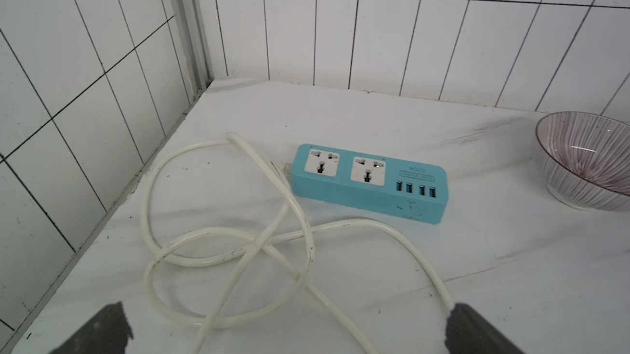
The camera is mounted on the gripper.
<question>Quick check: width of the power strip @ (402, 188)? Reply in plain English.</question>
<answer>For the power strip @ (402, 188), the width is 2.2in.</answer>
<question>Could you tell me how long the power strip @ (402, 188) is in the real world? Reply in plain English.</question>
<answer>Measured end to end, the power strip @ (402, 188) is approximately 6.0in.</answer>
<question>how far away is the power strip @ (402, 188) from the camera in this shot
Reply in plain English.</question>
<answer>The camera is separated from the power strip @ (402, 188) by 12.5in.</answer>
